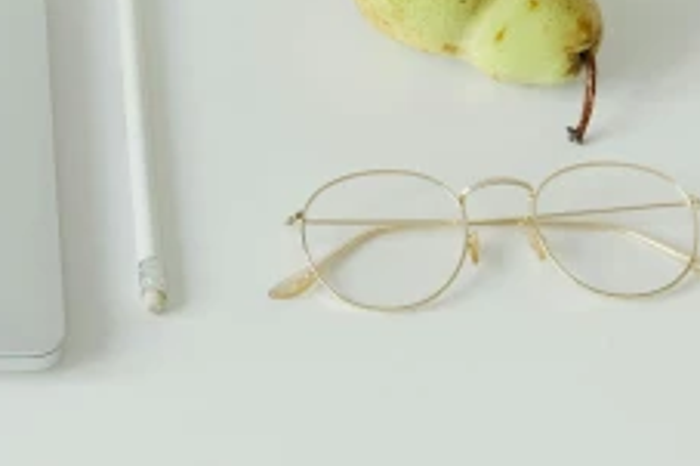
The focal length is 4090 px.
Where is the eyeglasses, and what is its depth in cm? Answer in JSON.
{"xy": [445, 229], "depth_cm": 127.7}
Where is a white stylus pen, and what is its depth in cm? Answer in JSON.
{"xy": [140, 143], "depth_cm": 128.3}
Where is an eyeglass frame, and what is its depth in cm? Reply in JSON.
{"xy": [479, 226], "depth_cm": 127.7}
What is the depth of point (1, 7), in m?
1.317
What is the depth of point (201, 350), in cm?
124.2
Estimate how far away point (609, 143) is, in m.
1.301
